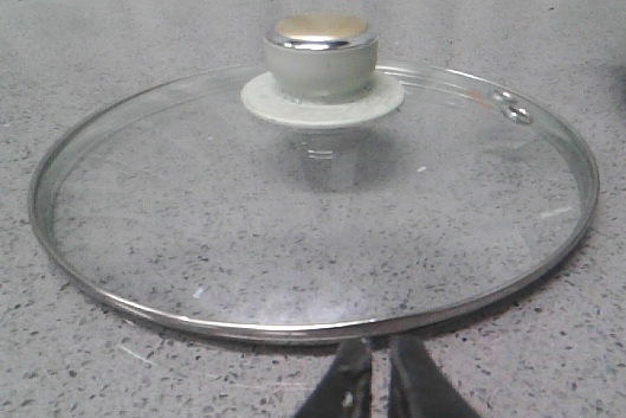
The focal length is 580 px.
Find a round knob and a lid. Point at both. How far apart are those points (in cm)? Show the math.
Round knob: at (320, 55), depth: about 25.1 cm
Lid: at (208, 218), depth: about 24.3 cm
Offset across the image: about 8.4 cm
Depth offset = 25.1 - 24.3 = 0.8 cm
Straight-line distance = sqrt(offset across the image^2 + depth offset^2) = sqrt(8.4^2 + 0.8^2) = 8.4 cm
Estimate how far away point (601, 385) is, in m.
0.17
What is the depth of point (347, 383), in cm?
9.1
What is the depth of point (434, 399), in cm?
8.7
